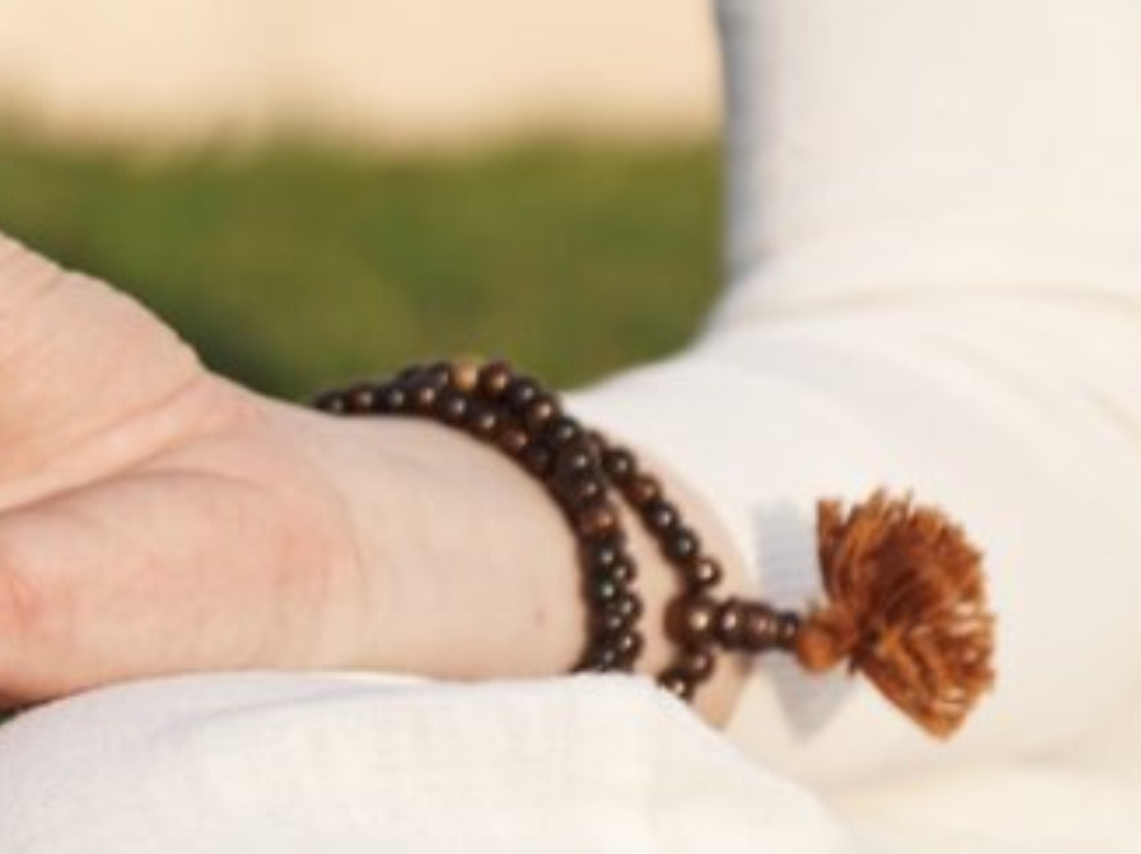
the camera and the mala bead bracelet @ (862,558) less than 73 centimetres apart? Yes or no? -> No
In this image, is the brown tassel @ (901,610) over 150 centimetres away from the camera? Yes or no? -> No
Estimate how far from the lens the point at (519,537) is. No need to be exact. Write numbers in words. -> Ninety-five centimetres
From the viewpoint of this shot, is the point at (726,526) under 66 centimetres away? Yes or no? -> No
